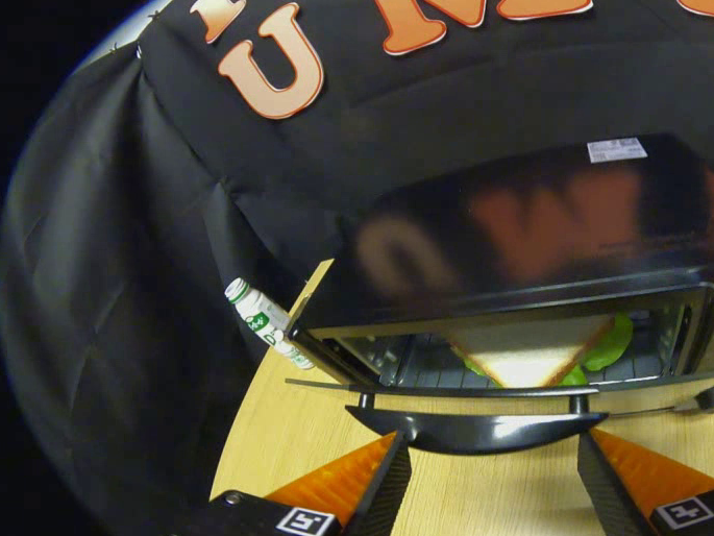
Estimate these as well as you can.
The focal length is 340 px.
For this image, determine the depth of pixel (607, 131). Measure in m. 0.416 meters
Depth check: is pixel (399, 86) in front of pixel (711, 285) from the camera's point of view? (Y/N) N
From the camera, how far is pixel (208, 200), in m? 0.898 meters
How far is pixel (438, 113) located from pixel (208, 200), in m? 0.667 meters
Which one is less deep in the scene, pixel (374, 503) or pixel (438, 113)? Pixel (374, 503)
